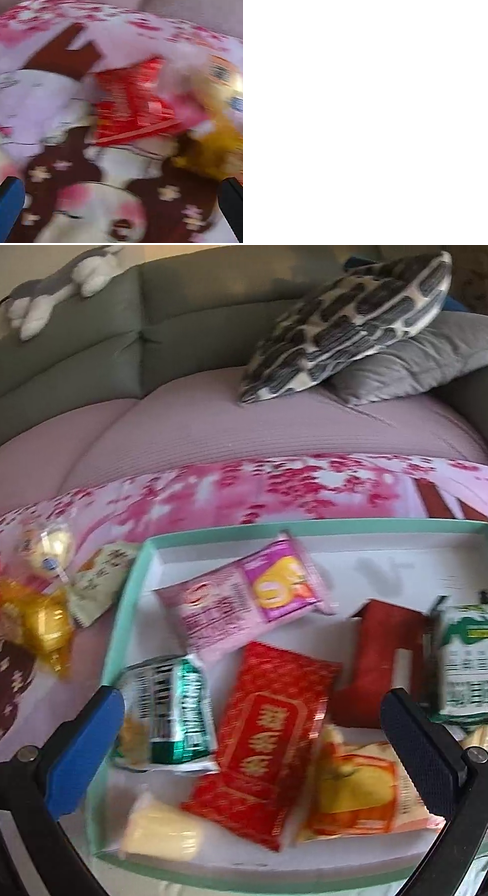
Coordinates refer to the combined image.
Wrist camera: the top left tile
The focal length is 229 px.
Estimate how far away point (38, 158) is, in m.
0.19
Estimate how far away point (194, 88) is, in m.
0.22
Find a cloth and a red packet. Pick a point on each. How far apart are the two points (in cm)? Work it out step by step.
Cloth: pixel (83, 230), depth ~ 16.0 cm
Red packet: pixel (135, 103), depth ~ 18.3 cm
Offset in the image plane ~ 10.7 cm
Depth offset = 18.3 - 16.0 = 2.3 cm
Distance = sqrt(offset in the image plane**2 + depth offset**2) = sqrt(10.7**2 + 2.3**2) = 10.9 cm
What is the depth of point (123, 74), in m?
0.19
